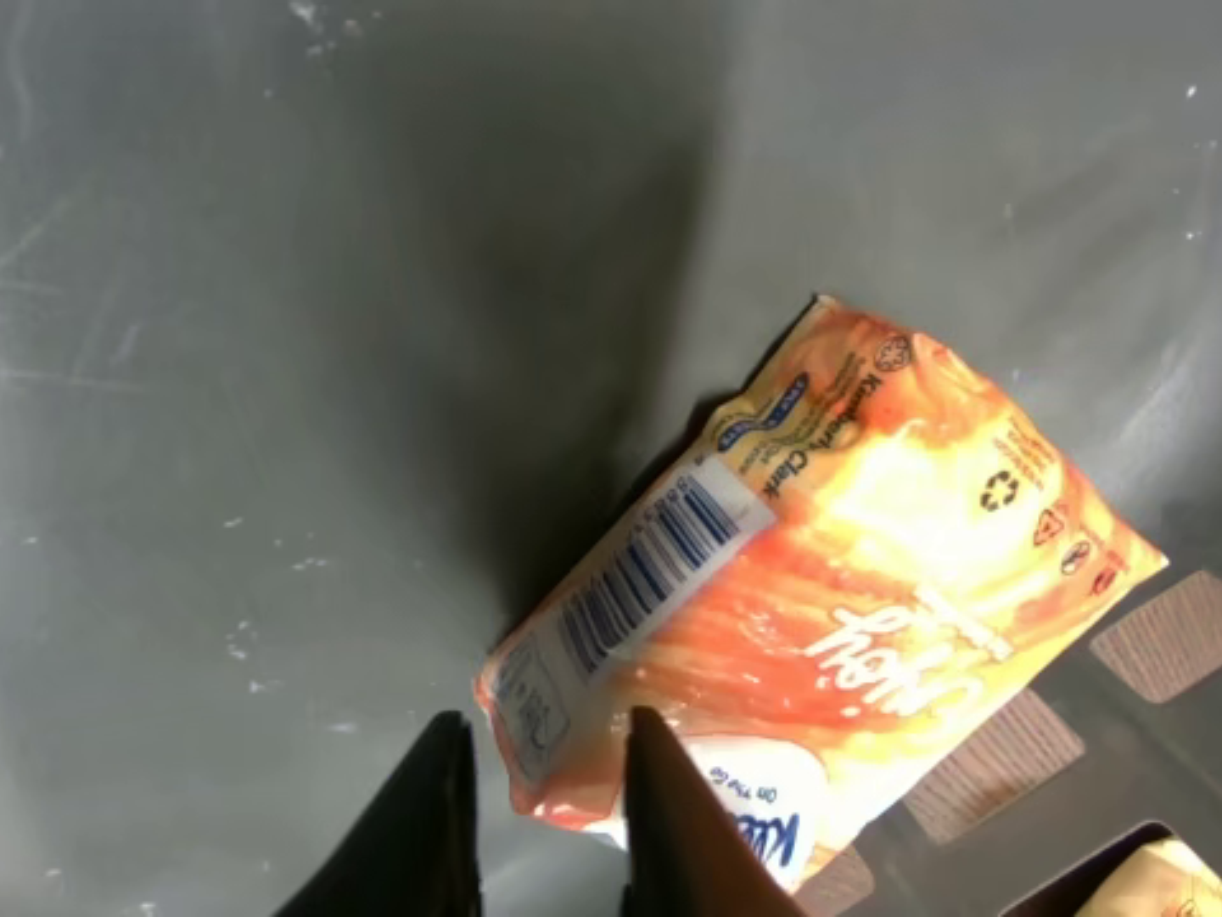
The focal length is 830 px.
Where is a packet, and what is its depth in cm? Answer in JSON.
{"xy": [869, 556], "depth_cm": 8.8}
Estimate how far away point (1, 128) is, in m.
0.071
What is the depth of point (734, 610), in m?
0.091
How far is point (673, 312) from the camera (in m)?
0.098
